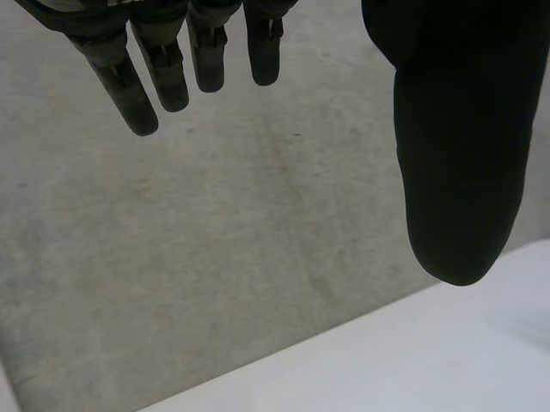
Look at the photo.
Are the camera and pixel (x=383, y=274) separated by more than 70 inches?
nope
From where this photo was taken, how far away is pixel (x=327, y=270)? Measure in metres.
0.734 metres
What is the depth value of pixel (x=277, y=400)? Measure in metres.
0.552 metres
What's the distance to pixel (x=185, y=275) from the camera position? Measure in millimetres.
663 millimetres
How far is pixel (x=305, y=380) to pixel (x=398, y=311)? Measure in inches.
10.6 inches
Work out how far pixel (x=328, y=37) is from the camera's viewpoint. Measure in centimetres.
71.8 centimetres
